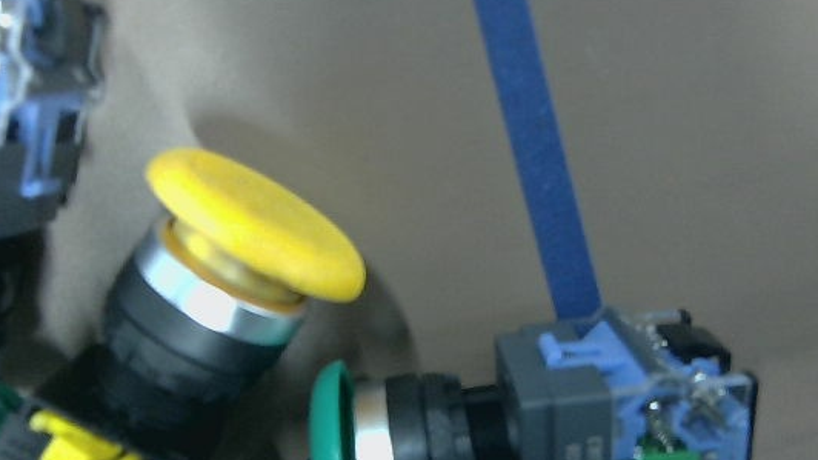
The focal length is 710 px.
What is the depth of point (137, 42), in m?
0.13
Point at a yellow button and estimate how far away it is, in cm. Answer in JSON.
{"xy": [251, 216], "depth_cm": 11.2}
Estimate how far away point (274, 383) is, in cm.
14.7
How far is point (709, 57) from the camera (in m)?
0.14
